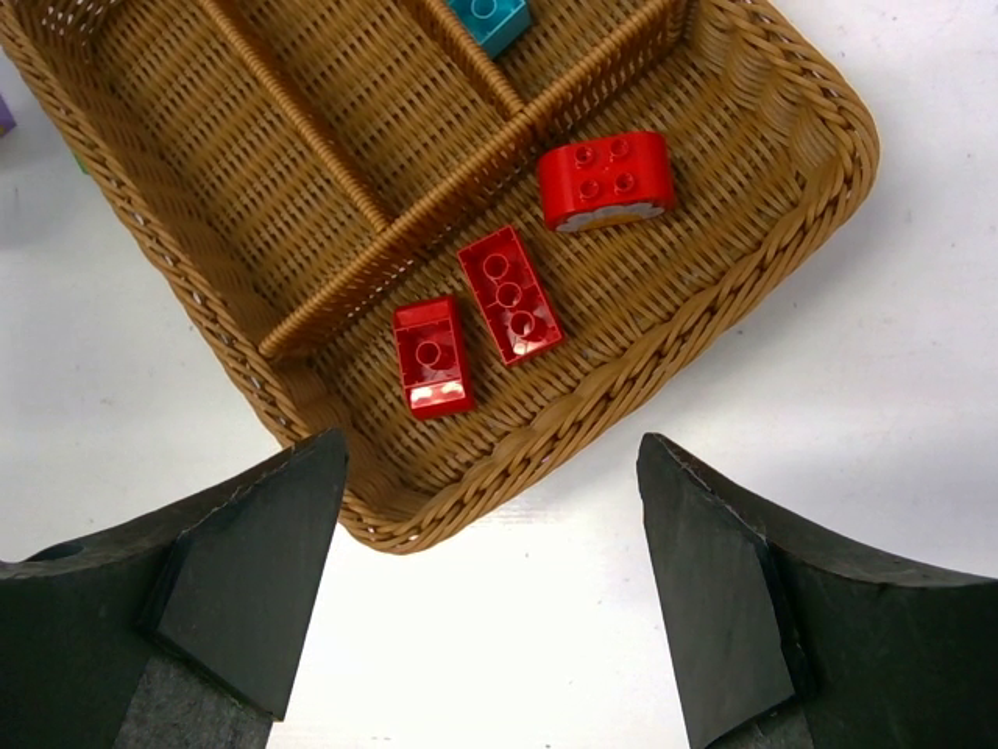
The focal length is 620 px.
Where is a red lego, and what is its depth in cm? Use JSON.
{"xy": [612, 180], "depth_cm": 27.9}
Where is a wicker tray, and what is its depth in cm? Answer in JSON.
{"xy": [407, 144], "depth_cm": 34.0}
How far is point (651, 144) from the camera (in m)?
0.279
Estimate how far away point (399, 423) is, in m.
0.337
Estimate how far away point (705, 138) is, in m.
0.312
